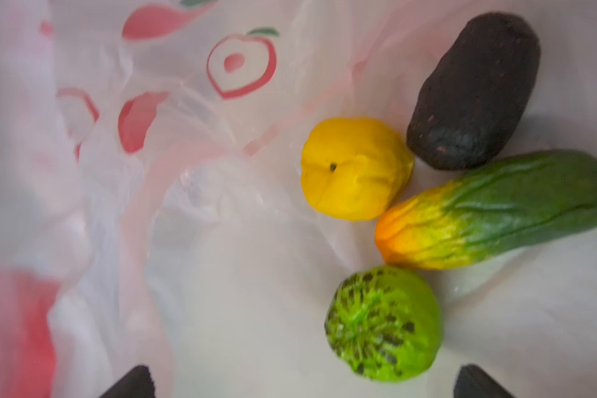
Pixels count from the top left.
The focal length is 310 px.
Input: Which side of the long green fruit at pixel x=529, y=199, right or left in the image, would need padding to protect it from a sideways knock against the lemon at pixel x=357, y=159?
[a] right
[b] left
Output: [b]
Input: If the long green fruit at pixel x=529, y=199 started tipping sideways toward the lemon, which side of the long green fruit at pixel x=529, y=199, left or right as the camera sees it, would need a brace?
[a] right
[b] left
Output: [b]
